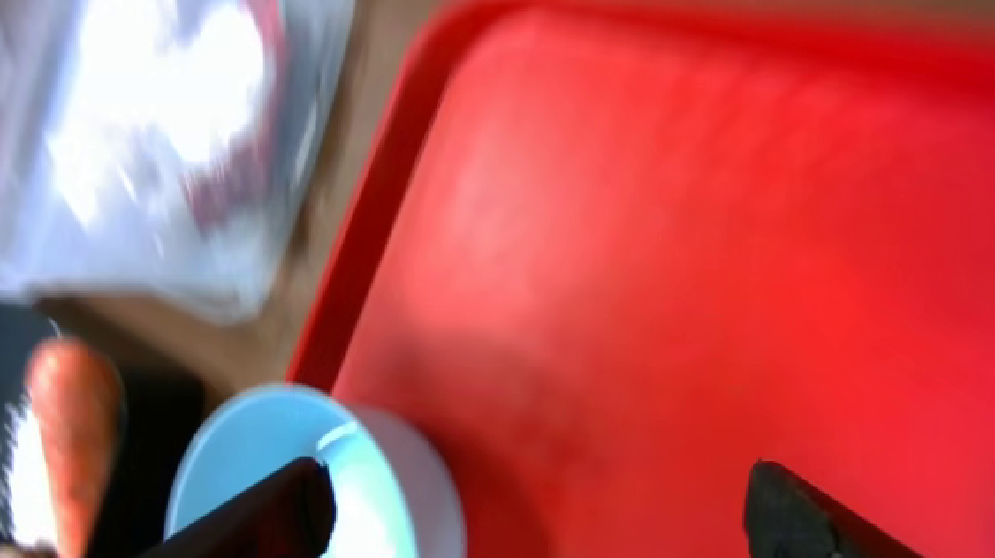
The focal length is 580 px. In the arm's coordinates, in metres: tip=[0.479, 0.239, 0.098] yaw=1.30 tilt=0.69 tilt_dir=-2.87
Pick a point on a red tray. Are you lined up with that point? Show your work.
Red tray: at (723, 242)
Spot straight below the gripper: (657, 425)
Error right in the picture ≈ 0.023 m
Error up in the picture ≈ 0.060 m
Picture right, in the arm's axes = (cos(yaw), sin(yaw)) = (cos(1.30), sin(1.30)) = (0.267, 0.964)
Picture up, in the arm's axes = (-sin(yaw), cos(yaw)) = (-0.964, 0.267)
Move = error right · picture right + error up · picture up = 0.023 · (0.267, 0.964) + 0.060 · (-0.964, 0.267) = (-0.052, 0.038) m
New position = tip + move = (0.479, 0.239) + (-0.052, 0.038) = (0.427, 0.277) m
Distance to move = √((-0.052)² + 0.038²) = 0.064 m
Lined up (within 0.02 m)? 0.064 ≥ 0.02, so no
